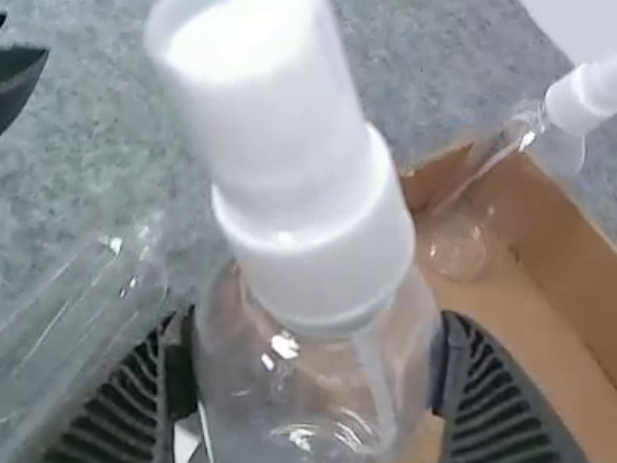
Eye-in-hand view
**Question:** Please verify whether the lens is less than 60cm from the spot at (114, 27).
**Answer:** yes

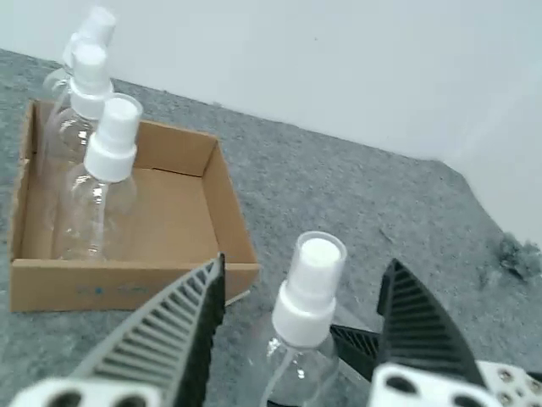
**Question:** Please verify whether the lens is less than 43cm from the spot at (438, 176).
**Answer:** no

